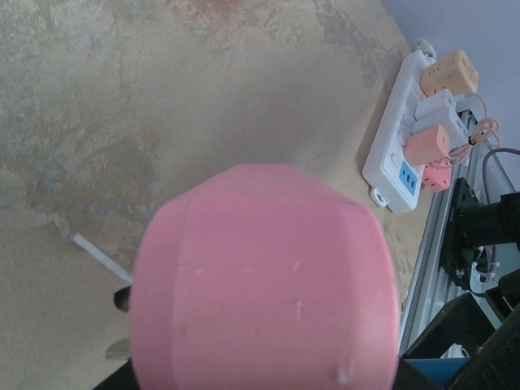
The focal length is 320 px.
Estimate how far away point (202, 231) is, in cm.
6.4
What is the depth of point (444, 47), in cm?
62.0
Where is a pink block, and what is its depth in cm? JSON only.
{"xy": [264, 286], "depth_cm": 5.9}
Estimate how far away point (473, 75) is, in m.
0.47
